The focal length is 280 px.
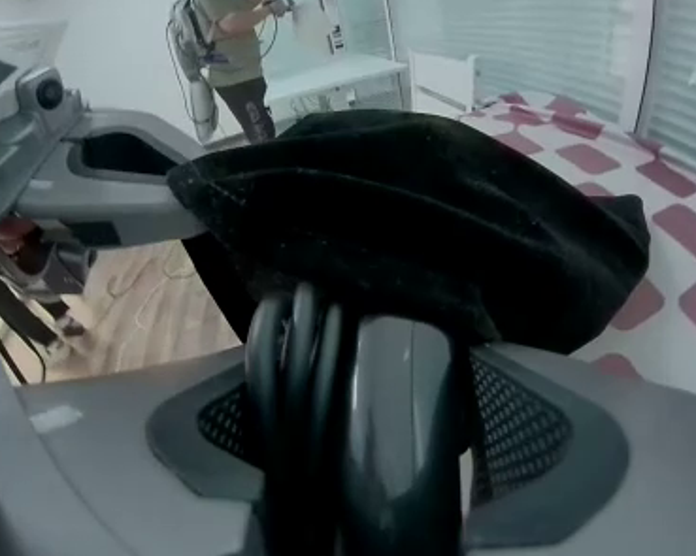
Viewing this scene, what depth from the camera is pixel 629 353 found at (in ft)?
0.473

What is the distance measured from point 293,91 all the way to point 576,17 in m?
0.949

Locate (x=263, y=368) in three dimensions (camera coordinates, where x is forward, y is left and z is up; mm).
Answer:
(92, 27, -29)

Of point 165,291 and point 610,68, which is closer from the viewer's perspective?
point 610,68

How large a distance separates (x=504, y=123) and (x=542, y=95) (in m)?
0.155

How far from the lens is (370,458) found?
0.082 m

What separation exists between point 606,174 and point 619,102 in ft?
0.616

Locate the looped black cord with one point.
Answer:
(285, 423)

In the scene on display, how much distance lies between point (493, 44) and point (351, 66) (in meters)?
0.792

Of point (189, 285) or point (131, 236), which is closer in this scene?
point (131, 236)

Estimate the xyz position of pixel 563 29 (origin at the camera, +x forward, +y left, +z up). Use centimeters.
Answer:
(28.9, -37.7, 42.3)

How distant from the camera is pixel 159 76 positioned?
2.175 meters

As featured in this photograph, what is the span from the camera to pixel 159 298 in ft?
4.883

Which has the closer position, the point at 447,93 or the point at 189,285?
the point at 447,93

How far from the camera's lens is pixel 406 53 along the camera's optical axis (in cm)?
89.4

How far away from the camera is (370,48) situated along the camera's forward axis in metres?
1.233

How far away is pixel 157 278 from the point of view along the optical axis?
1.620 m

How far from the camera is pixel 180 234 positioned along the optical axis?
132 mm
